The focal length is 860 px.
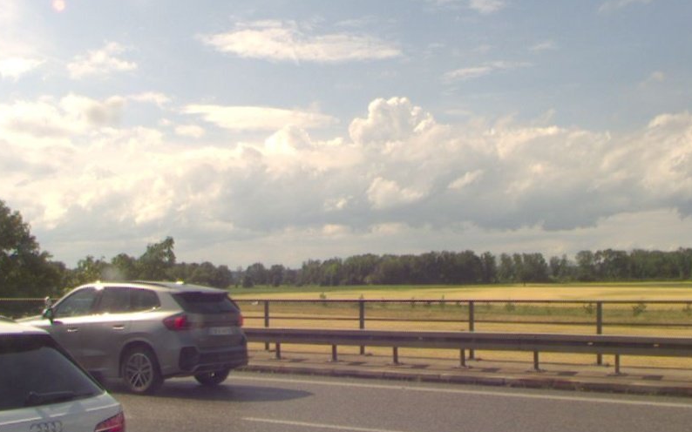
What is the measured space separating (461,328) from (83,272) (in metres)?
21.0

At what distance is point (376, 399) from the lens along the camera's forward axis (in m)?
11.7

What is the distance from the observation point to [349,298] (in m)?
17.4

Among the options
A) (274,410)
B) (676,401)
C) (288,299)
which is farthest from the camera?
(288,299)

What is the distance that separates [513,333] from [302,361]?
174 inches

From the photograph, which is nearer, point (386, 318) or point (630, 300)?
point (630, 300)

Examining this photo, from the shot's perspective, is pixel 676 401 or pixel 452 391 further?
pixel 452 391

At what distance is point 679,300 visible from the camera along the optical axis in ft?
46.8

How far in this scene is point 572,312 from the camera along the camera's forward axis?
15.3 m

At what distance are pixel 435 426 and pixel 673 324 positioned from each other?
21.9 ft

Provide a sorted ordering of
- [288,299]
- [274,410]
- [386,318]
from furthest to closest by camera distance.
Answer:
[288,299] > [386,318] > [274,410]

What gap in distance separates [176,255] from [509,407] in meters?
25.1

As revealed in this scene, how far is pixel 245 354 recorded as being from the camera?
485 inches

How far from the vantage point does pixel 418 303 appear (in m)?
16.8

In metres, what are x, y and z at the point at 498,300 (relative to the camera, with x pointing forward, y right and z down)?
(15.81, 2.81, 1.52)

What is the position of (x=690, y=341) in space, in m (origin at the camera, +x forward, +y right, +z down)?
(12.93, 5.16, 1.83)

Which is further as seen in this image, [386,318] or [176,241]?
[176,241]

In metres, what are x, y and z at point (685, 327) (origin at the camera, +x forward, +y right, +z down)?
(14.10, 5.54, 1.77)

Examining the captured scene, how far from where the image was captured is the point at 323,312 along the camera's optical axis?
17712 millimetres

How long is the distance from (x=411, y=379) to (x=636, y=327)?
153 inches

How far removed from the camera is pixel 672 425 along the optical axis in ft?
31.7

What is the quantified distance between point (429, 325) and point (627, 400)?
512cm

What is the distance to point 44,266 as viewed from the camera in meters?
36.5
